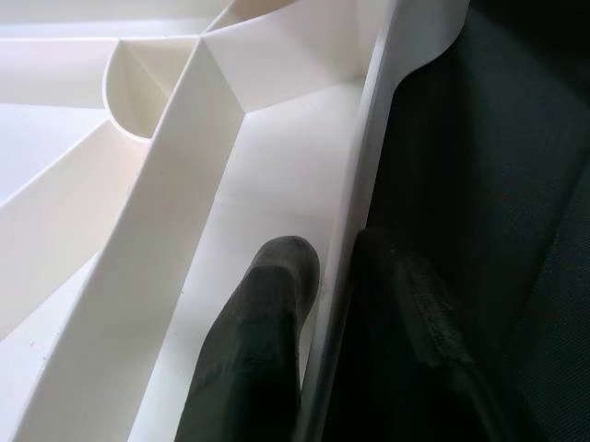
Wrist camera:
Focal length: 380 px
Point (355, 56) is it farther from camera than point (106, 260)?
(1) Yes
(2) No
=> 1
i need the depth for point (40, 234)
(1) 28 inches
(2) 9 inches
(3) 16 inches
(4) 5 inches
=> 4
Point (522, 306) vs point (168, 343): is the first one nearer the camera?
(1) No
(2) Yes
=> 2
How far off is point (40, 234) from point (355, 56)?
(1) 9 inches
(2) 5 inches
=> 2
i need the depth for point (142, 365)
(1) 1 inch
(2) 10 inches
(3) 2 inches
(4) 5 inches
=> 4
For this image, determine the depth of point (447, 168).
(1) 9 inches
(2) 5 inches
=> 2
